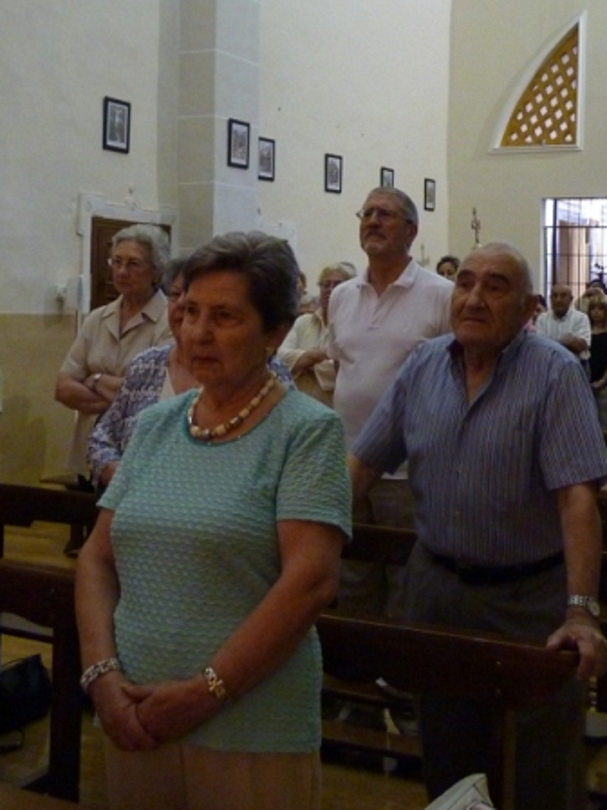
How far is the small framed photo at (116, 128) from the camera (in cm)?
704.3
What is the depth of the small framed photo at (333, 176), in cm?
951.6
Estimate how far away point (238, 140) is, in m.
7.824
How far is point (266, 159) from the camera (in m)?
8.562
